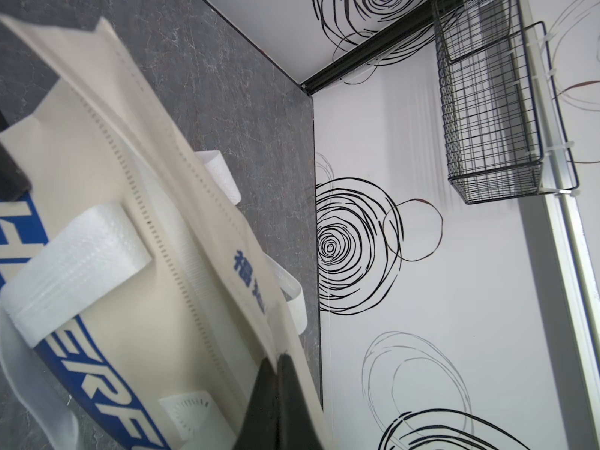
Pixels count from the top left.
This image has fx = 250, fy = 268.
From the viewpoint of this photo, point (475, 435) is 44.9 centimetres away.
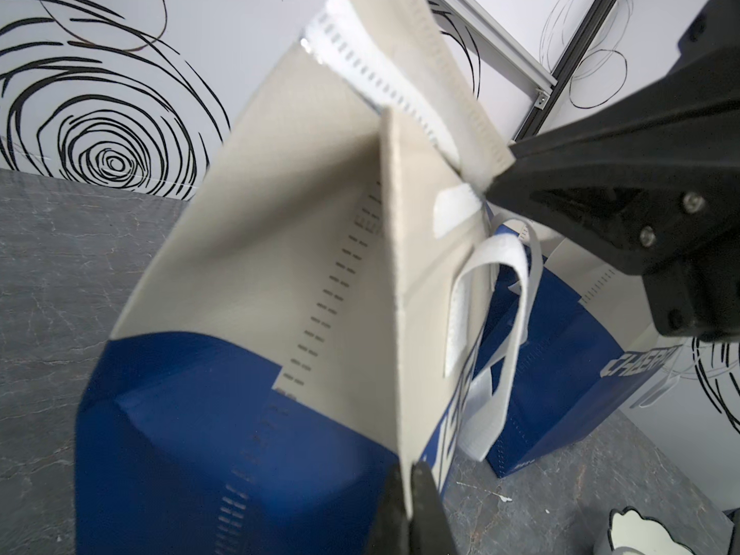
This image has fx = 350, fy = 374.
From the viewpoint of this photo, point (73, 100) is 46.9 centimetres away.
